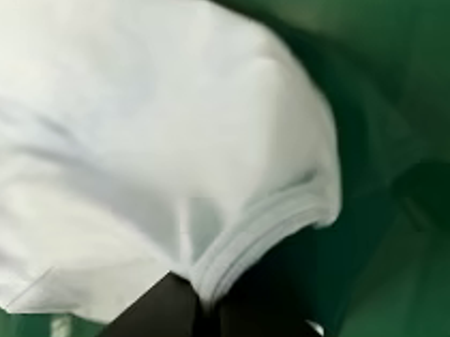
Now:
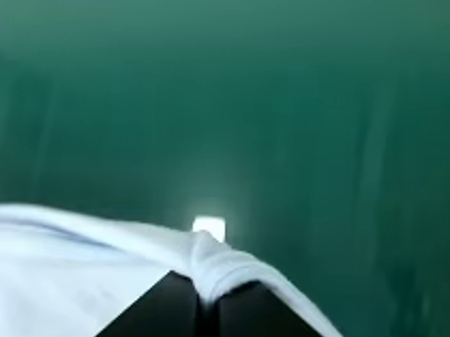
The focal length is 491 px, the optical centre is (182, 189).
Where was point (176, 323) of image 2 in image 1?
on the gripper
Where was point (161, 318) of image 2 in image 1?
on the gripper
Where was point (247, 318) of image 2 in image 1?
on the gripper
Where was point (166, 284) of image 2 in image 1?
on the gripper
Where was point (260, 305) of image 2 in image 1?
on the gripper
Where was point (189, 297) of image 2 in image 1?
on the gripper
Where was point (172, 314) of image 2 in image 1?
on the gripper
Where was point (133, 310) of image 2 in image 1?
on the gripper
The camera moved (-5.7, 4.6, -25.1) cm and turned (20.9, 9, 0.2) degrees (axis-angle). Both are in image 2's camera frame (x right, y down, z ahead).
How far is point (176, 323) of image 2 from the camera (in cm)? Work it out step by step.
In image 1: it moves with the camera, so can't triangulate
Depth by eye ≈ 11.3 cm
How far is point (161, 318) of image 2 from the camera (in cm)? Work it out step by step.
In image 1: it moves with the camera, so can't triangulate
Depth by eye ≈ 11.4 cm
